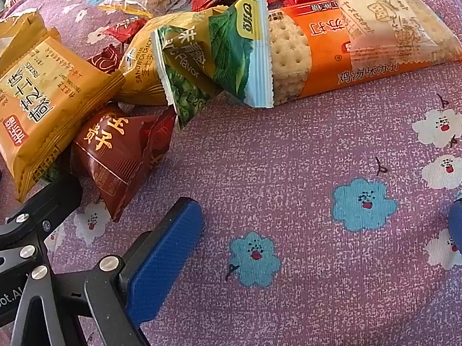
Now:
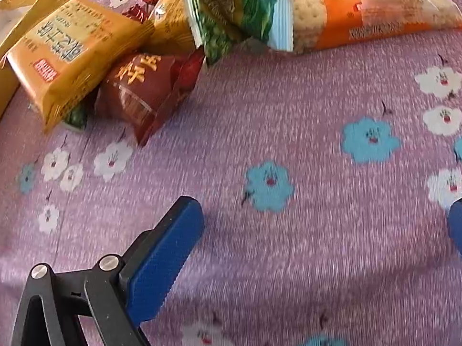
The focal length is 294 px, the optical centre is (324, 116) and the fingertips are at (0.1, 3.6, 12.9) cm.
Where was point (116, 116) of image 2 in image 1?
[90, 179]
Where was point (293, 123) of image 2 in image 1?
[278, 187]
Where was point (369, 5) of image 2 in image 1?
[359, 45]
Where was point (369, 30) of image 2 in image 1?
[360, 73]
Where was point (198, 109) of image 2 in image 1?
[176, 170]
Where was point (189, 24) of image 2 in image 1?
[159, 75]
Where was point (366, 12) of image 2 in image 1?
[356, 54]
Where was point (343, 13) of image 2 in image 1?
[330, 56]
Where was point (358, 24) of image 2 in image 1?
[347, 67]
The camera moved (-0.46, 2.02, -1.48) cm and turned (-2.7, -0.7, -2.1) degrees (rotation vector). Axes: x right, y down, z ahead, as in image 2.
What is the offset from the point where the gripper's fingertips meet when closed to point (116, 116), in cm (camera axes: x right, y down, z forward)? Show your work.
Same point in image 1: (90, 179)
Lens distortion: too large to triangulate
Estimated depth ≈ 11.9 cm
Right of the camera ≈ -10.3 cm
Down from the camera ≈ 0.0 cm
Offset = (right, down, depth) − fingertips = (-10.3, 0.0, 11.9) − (0.1, 3.6, 12.9) = (-10.4, -3.6, -1.0) cm
Between the fingers? no
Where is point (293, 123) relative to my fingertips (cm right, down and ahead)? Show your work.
Same point in image 1: (278, 187)
Lens distortion: small
With the camera's turn undone = (278, 187) rotated by (2.7, 0.7, 2.1) degrees = (280, 171)
Shift in y = 171 − 123 = 48 px
Pixels from centre = 171 − 116 = 55 px
Depth = (focal length × move down − pixels from centre × move ahead) / shift = (294 × 2.02 − 55 × (-1.48)) / 48 = (593.88 − (-81.4)) / 48 = 675.28 / 48 = 14.1 cm
Right of the camera = (x − centre x) × depth / focal length = (293 − 324) × 14.1 / 294 = -1.5 cm
Down from the camera = (y − centre y) × depth / focal length = (123 − 116) × 14.1 / 294 = 0.3 cm
Offset = (right, down, depth) − fingertips = (-1.5, 0.3, 14.1) − (0.1, 3.6, 12.9) = (-1.6, -3.3, 1.2) cm
Between the fingers? no
